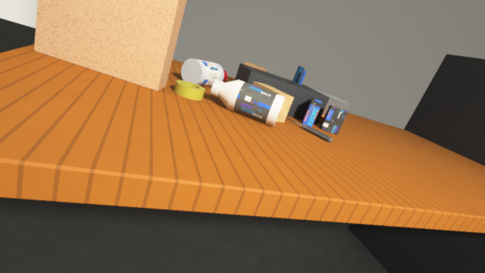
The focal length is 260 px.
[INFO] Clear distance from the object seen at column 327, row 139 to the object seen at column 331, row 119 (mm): 78 millimeters
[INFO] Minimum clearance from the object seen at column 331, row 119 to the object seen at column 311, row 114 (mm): 20 millimeters
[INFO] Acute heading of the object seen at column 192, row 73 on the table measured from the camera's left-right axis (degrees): 61°
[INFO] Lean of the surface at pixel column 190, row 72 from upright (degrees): 0°
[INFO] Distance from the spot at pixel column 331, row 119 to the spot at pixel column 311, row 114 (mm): 55 millimeters
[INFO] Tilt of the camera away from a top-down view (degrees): 72°
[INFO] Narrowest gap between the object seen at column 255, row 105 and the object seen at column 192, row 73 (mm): 72 millimeters
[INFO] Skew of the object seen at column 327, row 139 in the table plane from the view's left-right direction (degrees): 42°
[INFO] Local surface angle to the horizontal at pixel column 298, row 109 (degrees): 90°
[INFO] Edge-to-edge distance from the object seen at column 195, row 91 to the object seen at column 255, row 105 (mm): 12 millimeters
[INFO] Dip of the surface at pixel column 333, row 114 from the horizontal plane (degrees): 90°
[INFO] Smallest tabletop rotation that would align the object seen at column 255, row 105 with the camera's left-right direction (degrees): 13°
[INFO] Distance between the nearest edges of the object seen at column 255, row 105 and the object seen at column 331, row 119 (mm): 154 millimeters
